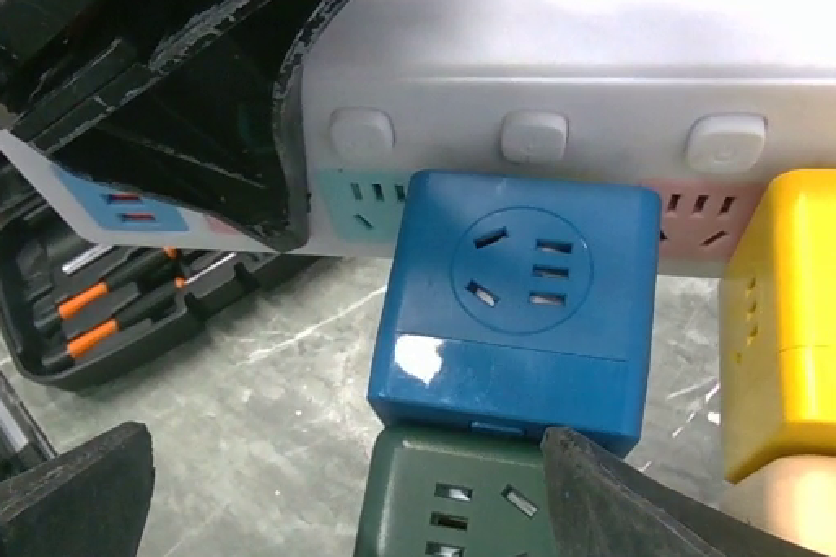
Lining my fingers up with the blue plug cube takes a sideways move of 36 mm to the right.
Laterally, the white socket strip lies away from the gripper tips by 72 mm to the right.
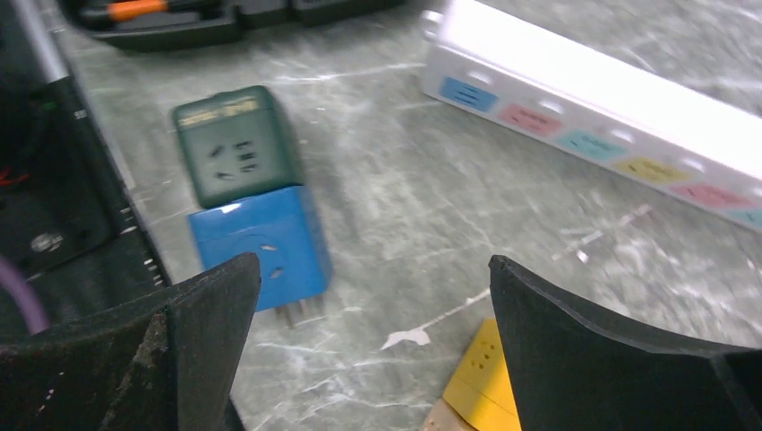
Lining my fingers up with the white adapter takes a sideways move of 85 mm to the right.
